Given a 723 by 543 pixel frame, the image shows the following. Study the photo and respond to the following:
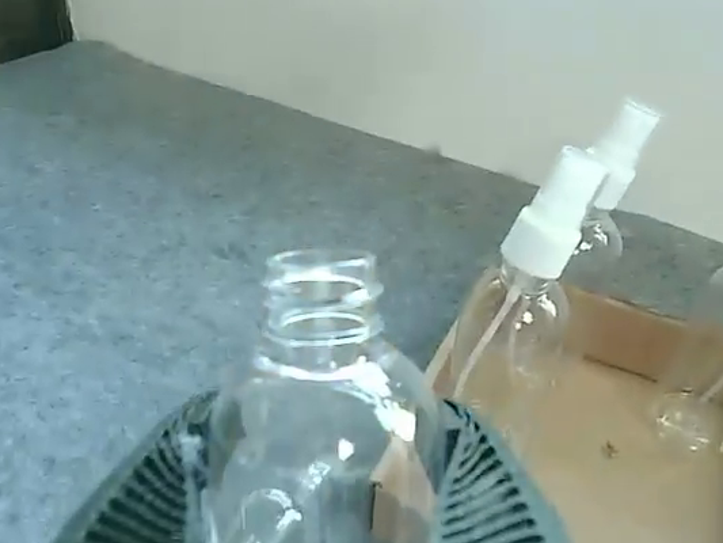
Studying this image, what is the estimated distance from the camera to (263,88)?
0.58m

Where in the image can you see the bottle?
(322,435)

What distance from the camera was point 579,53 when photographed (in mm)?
417

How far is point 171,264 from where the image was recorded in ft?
1.25

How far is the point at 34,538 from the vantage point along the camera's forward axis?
24.2 cm

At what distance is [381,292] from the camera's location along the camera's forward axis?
366 mm

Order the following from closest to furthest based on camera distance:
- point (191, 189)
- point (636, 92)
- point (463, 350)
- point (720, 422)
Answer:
point (463, 350)
point (720, 422)
point (636, 92)
point (191, 189)

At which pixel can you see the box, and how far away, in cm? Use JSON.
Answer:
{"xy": [577, 475], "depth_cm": 27.3}

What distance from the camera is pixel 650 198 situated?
43.8cm

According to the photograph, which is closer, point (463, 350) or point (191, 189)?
point (463, 350)

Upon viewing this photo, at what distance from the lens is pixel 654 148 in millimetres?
421

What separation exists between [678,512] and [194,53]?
55.2 cm

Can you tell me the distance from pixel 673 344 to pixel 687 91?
184 millimetres

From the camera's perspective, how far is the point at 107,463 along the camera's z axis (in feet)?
0.89

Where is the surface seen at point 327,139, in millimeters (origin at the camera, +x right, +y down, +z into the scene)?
(-29, -111, 518)

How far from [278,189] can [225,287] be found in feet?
0.38

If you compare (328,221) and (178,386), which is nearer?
(178,386)

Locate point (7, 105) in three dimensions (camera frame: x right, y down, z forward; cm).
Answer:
(-31.7, -14.9, 54.9)

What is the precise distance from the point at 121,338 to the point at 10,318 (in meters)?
0.07
